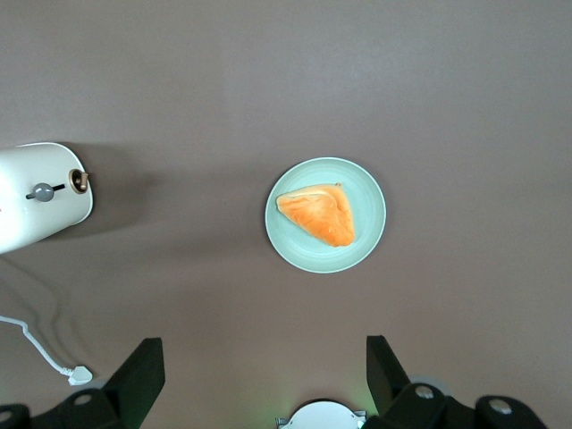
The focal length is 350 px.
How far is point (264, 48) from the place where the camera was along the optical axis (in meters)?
0.517

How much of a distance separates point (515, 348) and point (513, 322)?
59 mm

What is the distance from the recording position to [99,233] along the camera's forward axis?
59.0 cm

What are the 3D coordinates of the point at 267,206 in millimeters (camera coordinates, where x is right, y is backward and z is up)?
(-36, -561, 15)

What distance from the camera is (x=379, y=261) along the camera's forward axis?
0.614m

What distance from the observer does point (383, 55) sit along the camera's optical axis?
523 mm

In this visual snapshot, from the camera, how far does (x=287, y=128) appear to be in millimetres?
549

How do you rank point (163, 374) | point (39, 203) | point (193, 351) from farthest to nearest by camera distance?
1. point (193, 351)
2. point (39, 203)
3. point (163, 374)

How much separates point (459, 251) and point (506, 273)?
10.2 centimetres

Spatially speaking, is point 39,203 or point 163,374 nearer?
point 163,374

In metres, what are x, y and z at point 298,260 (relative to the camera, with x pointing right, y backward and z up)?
(0.016, -0.593, -0.078)

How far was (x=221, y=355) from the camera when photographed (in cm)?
65.9

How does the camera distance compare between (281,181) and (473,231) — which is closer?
(281,181)

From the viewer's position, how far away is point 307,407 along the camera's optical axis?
2.225ft

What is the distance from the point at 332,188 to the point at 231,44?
26.7 cm

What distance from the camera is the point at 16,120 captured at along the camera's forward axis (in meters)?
0.537

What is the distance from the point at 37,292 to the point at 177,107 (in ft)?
1.396

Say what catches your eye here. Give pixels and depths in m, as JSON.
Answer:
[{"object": "brownish dial", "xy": [79, 180], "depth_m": 0.526}, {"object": "grey knob", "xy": [42, 190], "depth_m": 0.429}]
